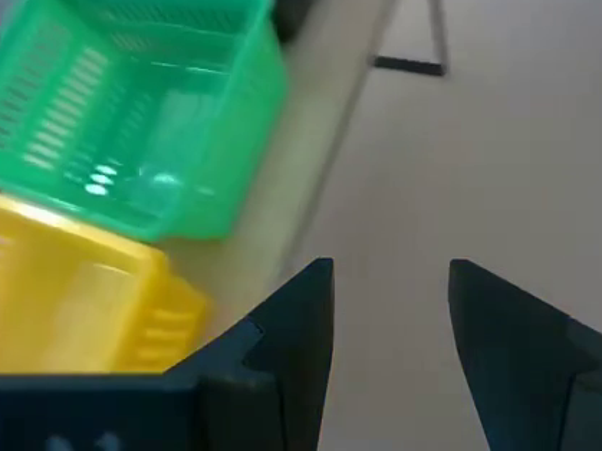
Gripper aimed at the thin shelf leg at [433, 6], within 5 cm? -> No
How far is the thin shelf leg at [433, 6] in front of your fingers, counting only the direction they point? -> 34.6 cm
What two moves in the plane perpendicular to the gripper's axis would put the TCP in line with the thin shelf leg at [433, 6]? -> 6.2 cm to the right / 7.4 cm up
